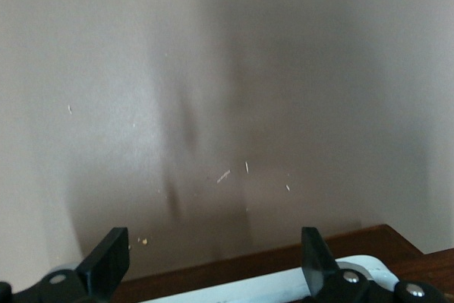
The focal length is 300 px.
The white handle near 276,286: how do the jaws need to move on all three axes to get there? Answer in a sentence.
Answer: My fingers reach the white handle near 276,286 once I move 37mm right, 39mm down and 12mm forward.
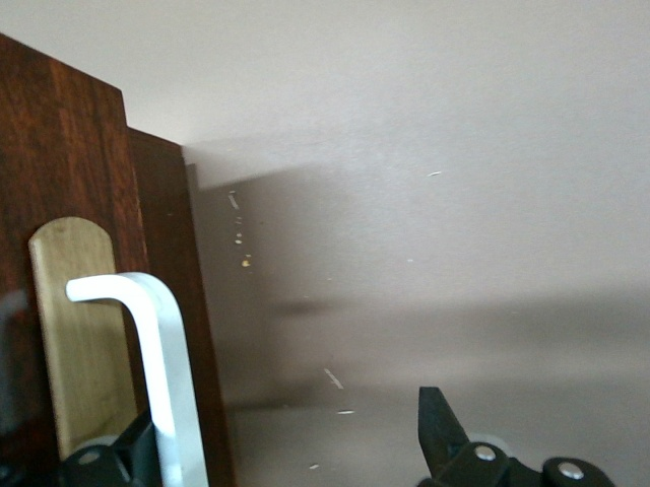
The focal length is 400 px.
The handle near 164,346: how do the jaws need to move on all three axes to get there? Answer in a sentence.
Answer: My fingers reach the handle near 164,346 once I move 41mm left, 35mm up and 38mm back.
